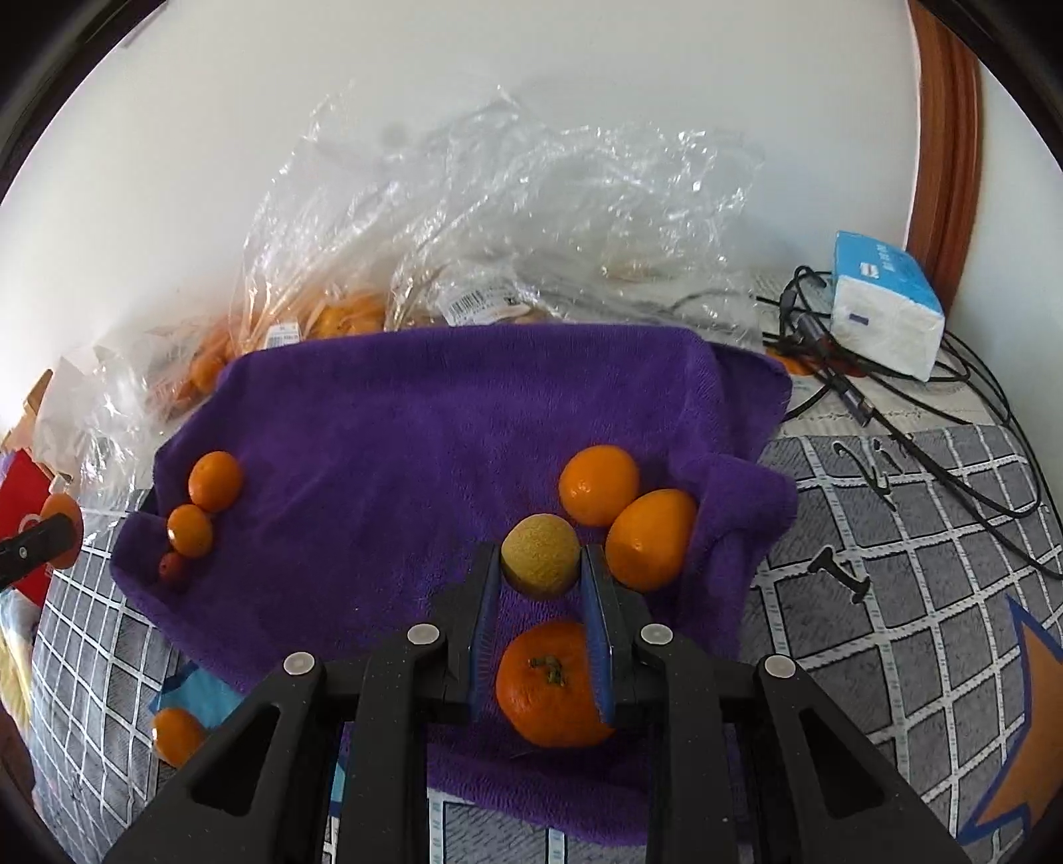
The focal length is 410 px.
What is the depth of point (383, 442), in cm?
21.5
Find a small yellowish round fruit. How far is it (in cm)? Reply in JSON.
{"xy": [539, 557], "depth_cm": 10.5}
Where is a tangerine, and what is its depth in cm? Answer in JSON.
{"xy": [549, 685], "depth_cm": 9.6}
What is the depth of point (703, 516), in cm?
12.6
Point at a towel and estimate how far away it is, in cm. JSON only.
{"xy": [432, 432], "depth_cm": 21.3}
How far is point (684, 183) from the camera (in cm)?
19.3
